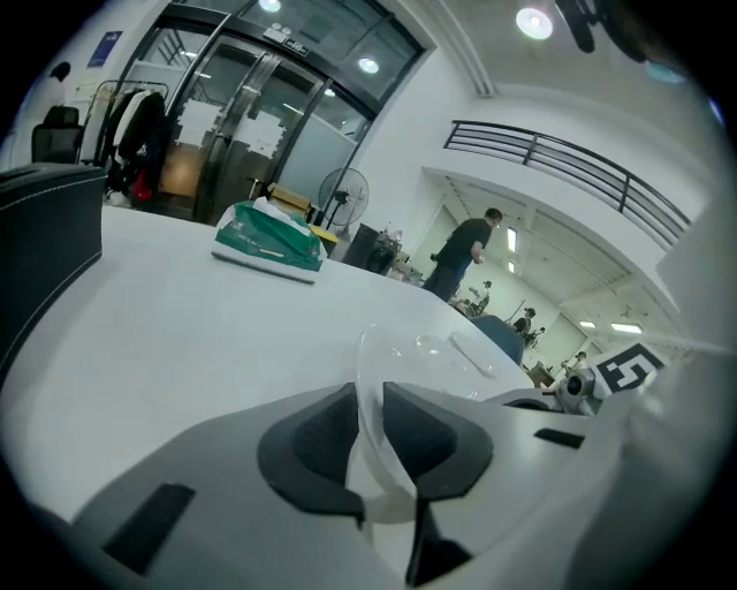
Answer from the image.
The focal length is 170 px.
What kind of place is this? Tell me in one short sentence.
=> It's a large indoor room with white walls, glass doors and an upper level with a railing.
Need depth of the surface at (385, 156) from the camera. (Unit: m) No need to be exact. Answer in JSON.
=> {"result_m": 2.3}
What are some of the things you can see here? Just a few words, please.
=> White table, green and white packet, standing fan, clothes rack, people, gripper
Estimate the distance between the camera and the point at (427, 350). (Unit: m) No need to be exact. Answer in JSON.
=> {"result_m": 0.3}
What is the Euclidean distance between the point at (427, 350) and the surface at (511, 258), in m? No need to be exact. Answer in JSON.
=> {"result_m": 6.1}
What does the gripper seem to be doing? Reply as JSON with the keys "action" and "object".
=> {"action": "holding", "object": "a clear or whitish, shiny item"}
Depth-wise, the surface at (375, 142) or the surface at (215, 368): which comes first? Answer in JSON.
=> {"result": "surface at (215, 368)"}
